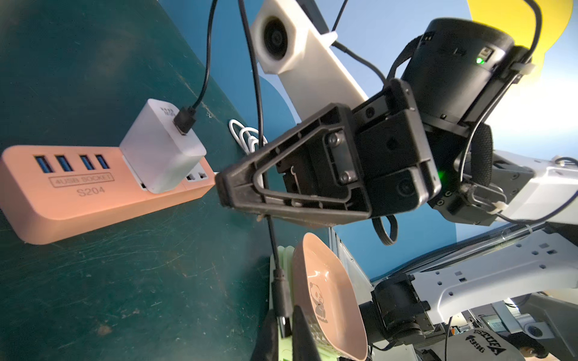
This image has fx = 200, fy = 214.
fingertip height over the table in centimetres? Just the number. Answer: 11.5
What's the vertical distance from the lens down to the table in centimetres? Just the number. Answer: 17.6
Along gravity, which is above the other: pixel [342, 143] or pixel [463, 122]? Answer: pixel [463, 122]
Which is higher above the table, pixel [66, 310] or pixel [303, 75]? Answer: pixel [303, 75]
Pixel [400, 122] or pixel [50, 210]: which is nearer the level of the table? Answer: pixel [50, 210]
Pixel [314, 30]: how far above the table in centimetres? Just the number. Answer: 18.9
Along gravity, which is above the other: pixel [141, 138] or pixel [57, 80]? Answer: pixel [141, 138]
